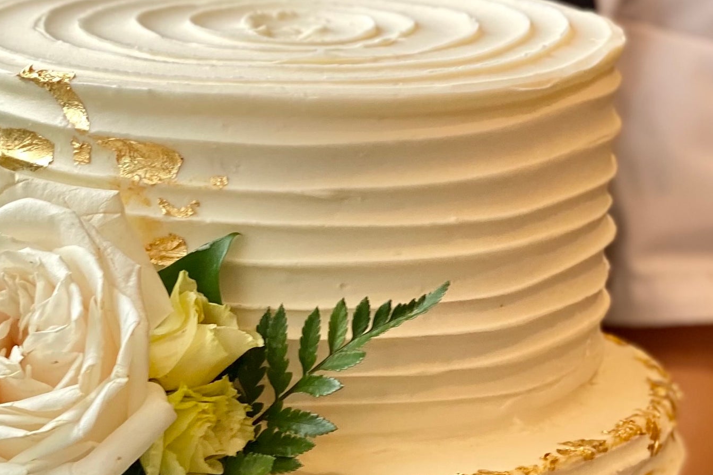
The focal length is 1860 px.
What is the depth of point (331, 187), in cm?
54.6
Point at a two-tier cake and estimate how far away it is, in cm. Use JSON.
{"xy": [426, 457], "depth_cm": 56.4}
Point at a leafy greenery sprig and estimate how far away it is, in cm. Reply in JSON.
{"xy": [270, 441], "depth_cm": 53.2}
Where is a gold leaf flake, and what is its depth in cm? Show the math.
Pixel: (142, 160)
Endpoints: (95, 140), (176, 172)
Size in the image = √((176 - 95)² + (172 - 140)²) = 87 px
True size ≈ 2.6 cm
Distance = focal length · true size / size in the image = 1860 · 2.6 / 87 = 55.6 cm
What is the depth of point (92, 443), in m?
0.506
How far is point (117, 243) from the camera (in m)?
0.529
